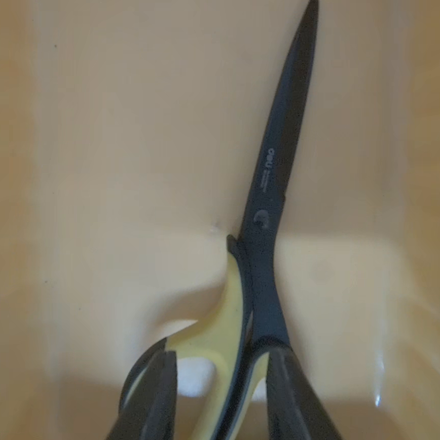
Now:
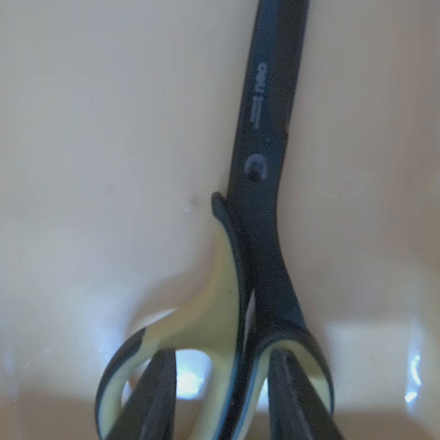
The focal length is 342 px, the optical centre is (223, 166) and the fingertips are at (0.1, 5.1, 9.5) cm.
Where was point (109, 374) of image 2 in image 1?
[136, 370]
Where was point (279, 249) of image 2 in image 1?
[274, 281]
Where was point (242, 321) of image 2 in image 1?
[243, 336]
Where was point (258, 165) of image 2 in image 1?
[263, 217]
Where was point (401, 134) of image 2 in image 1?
[368, 186]
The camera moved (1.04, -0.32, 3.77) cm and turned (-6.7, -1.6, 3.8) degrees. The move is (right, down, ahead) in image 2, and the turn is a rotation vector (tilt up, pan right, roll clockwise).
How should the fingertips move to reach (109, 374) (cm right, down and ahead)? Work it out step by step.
Match in image 1: (136, 370)
Lens distortion: small
Corrected for the turn = (136, 370) rotated by (6.7, 1.6, -3.8) degrees = (162, 323)
Disparity in x = 162 - 109 = 53 px
Pixels from centre = 162 - 223 = -61 px
Depth = (focal length × move right - pixels from centre × move ahead) / disparity = (342 × 1.04 - (-61) × 3.77) / 53 = (355.68 - (-229.97)) / 53 = 585.65 / 53 = 11.0 cm
Right of the camera ≈ -3.7 cm
Down from the camera ≈ 6.2 cm
From the fingertips = (right, down, depth) - fingertips = (-3.7, 6.2, 11.0) - (0.1, 5.1, 9.5) = (-3.8, 1.1, 1.5) cm
Between the fingers? maybe
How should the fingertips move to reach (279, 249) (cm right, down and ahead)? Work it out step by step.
Match in image 1: (274, 281)
Lens distortion: small, but non-square pixels can throw off triangulation
Depth ≈ 9.6 cm
Right of the camera = (x - centre x) × depth / focal length = (279 - 223) × 9.6 / 342 = 1.6 cm
Down from the camera = (y - centre y) × depth / focal length = (249 - 166) × 9.6 / 342 = 2.3 cm
From the fingertips = (right, down, depth) - fingertips = (1.6, 2.3, 9.6) - (0.1, 5.1, 9.5) = (1.5, -2.8, 0.1) cm
Between the fingers? no
